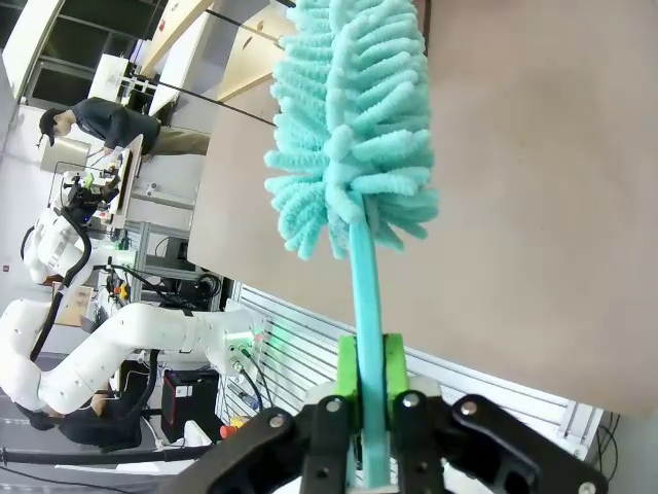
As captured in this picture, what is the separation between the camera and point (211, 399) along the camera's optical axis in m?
2.201

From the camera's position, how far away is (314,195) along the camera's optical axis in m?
0.151

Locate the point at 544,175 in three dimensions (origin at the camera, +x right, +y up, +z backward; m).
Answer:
(0.260, 0.096, -0.377)

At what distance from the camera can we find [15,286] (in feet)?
16.877

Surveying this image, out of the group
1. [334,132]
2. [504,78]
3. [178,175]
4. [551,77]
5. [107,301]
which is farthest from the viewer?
[178,175]

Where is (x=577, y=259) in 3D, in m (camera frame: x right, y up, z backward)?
(0.277, -0.003, -0.341)

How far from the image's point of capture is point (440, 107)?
0.495m

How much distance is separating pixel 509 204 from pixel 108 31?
7.046m

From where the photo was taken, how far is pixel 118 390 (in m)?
2.155

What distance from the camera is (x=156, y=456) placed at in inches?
20.22

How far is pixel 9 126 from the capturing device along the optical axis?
4.379 metres

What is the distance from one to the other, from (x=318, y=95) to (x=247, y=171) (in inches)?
30.45

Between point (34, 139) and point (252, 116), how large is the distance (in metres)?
6.364

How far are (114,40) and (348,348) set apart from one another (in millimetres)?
7139

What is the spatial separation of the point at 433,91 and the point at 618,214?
1.053ft

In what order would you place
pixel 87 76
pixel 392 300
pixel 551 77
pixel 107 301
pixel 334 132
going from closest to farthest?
1. pixel 334 132
2. pixel 551 77
3. pixel 392 300
4. pixel 107 301
5. pixel 87 76

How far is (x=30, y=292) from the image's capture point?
539.8 centimetres

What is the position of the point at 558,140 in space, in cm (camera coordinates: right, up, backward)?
(27.8, 13.7, -36.3)

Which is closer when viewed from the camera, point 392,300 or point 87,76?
point 392,300

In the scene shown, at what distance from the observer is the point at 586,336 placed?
322 millimetres

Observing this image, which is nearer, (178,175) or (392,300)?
(392,300)

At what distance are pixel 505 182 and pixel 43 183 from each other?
7027 mm
